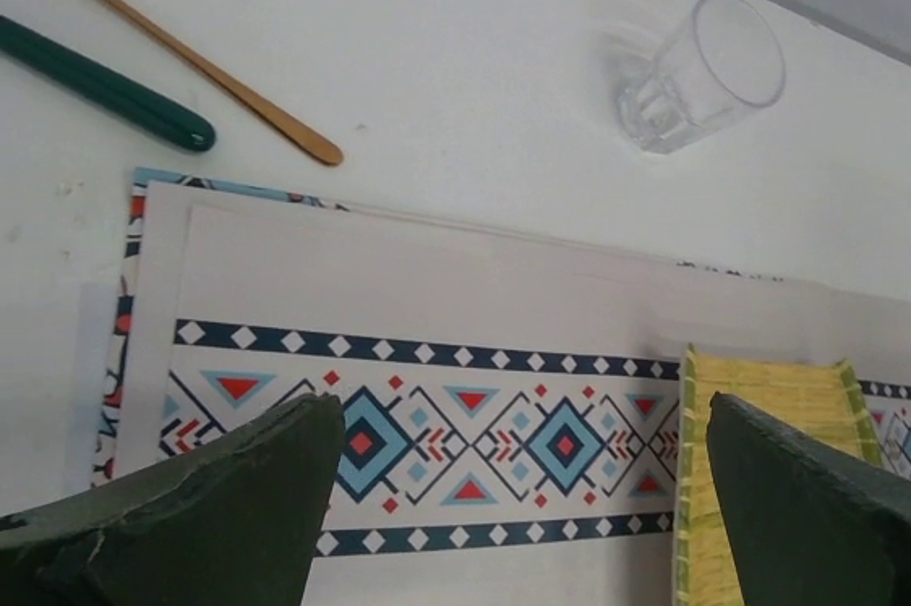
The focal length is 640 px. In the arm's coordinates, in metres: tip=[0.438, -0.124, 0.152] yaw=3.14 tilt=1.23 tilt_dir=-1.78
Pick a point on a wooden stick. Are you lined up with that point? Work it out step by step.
Wooden stick: pixel (195, 62)
Spot straight below the gripper: (366, 457)
Offset right in the image ≈ -0.086 m
Offset up in the image ≈ 0.152 m
Image right, in the arm's axes = (cos(yaw), sin(yaw)) = (cos(3.14), sin(3.14)) = (-1.000, 0.002)
Image up, in the arm's axes = (-sin(yaw), cos(yaw)) = (-0.002, -1.000)
Move = offset right · image right + offset up · image up = -0.086 · (-1.000, 0.002) + 0.152 · (-0.002, -1.000) = (0.086, -0.152) m
Goal = tip + move = (0.438, -0.124) + (0.086, -0.152) = (0.524, -0.276) m
Distance to move = √(0.086² + (-0.152)²) = 0.175 m
Lined up (within 0.02 m)? 0.175 ≥ 0.02, so no
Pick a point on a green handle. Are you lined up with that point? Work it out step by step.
Green handle: pixel (106, 88)
Spot straight below the gripper: (366, 457)
Offset right in the image ≈ -0.112 m
Offset up in the image ≈ 0.126 m
Image right, in the arm's axes = (cos(yaw), sin(yaw)) = (cos(3.14), sin(3.14)) = (-1.000, 0.002)
Image up, in the arm's axes = (-sin(yaw), cos(yaw)) = (-0.002, -1.000)
Move = offset right · image right + offset up · image up = -0.112 · (-1.000, 0.002) + 0.126 · (-0.002, -1.000) = (0.112, -0.126) m
Goal = tip + move = (0.438, -0.124) + (0.112, -0.126) = (0.550, -0.250) m
Distance to move = √(0.112² + (-0.126)²) = 0.169 m
Lined up (within 0.02 m)? 0.169 ≥ 0.02, so no
